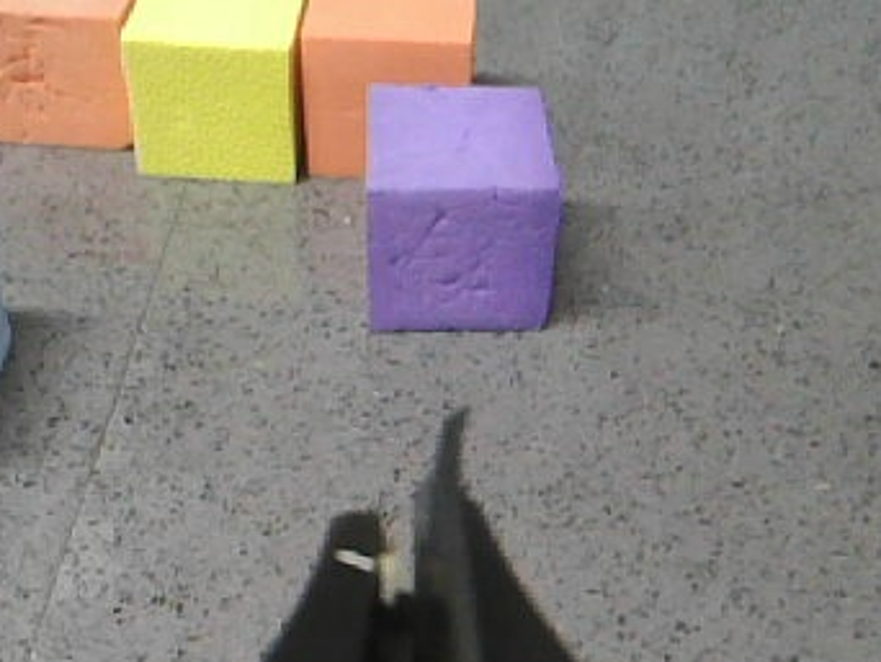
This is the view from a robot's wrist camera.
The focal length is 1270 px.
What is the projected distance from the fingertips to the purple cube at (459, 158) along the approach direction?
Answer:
27.5 cm
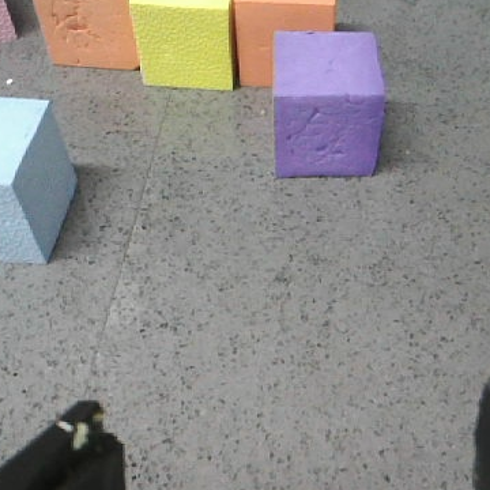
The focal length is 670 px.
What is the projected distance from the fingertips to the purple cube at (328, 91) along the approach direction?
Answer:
25.8 cm
